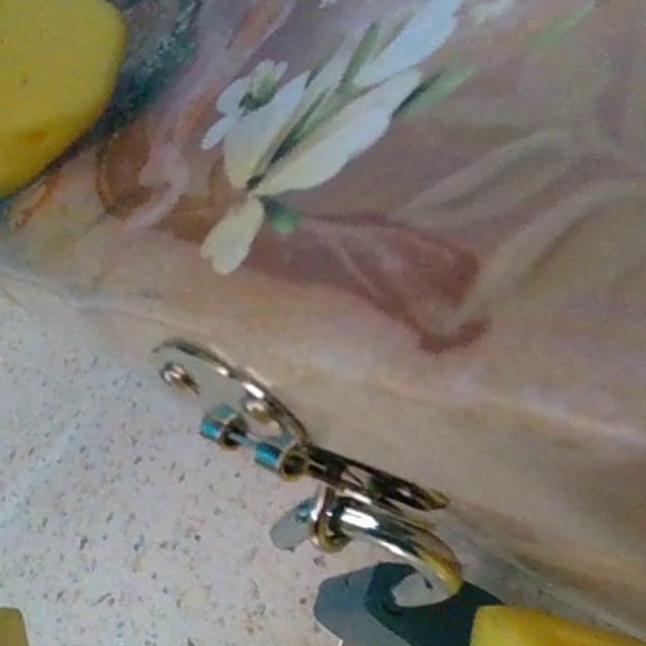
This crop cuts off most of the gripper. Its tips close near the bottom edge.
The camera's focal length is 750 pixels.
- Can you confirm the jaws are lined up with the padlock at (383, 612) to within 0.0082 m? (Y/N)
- N
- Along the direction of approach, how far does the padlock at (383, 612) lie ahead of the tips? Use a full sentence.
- Looking down the gripper's axis, the fingertips are behind the padlock at (383, 612) by 0.01 m.
